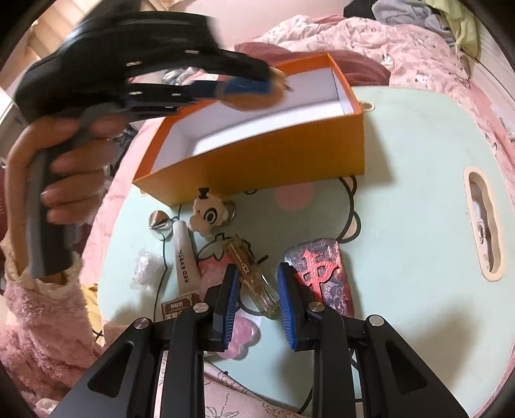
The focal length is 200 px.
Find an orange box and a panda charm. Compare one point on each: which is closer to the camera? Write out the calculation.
Orange box: at (274, 147), depth ≈ 14.7 cm
Panda charm: at (210, 209), depth ≈ 18.7 cm
Depths: 14.7 < 18.7
Closer to the camera: orange box
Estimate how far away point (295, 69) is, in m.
0.193
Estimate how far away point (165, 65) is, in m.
0.092
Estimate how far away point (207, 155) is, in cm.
16.2
